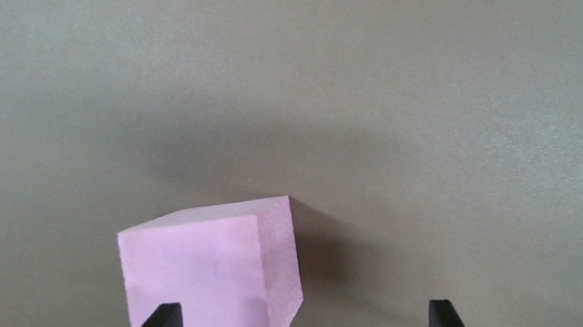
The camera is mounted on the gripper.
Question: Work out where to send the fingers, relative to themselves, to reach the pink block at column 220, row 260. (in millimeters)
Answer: left: 36 / up: 15 / forward: 10

